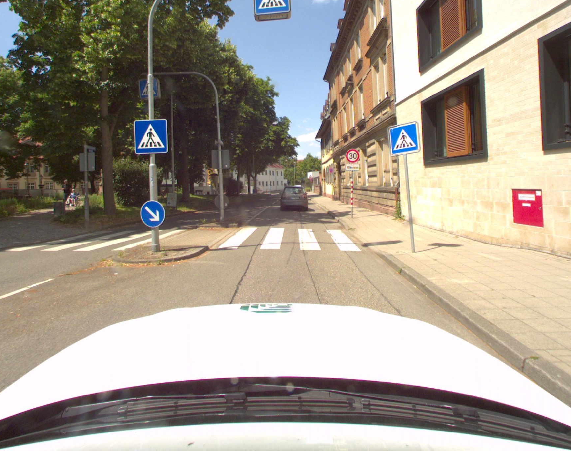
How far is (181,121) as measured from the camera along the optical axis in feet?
80.3

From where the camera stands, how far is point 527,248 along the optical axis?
6.99 metres

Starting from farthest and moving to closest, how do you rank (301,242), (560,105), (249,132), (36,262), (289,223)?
(249,132), (289,223), (301,242), (36,262), (560,105)

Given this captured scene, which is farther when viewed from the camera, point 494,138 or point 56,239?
point 56,239

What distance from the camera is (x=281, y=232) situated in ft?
36.2

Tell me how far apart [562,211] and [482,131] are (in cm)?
255

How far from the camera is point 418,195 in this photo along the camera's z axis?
447 inches

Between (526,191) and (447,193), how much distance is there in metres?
2.77

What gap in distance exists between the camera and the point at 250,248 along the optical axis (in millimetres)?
8019

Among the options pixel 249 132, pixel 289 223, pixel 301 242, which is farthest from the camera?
pixel 249 132

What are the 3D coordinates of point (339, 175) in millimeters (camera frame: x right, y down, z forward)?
(4821, -4608, 29709)

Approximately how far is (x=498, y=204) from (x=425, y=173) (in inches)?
132

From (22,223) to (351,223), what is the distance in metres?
13.6

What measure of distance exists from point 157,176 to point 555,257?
21.0 metres

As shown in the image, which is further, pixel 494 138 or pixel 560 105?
pixel 494 138

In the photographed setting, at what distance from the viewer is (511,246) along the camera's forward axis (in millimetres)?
7364

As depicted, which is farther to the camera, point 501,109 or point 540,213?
point 501,109

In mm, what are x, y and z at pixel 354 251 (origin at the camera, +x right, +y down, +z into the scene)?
(1587, 580, 7880)

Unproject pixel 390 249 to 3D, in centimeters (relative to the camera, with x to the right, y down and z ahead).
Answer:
(244, 53, 792)

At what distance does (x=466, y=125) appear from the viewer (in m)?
8.62

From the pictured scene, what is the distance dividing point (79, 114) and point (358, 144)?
15.2 metres

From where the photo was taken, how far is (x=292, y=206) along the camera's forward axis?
19156 millimetres

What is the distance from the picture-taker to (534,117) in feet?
20.7
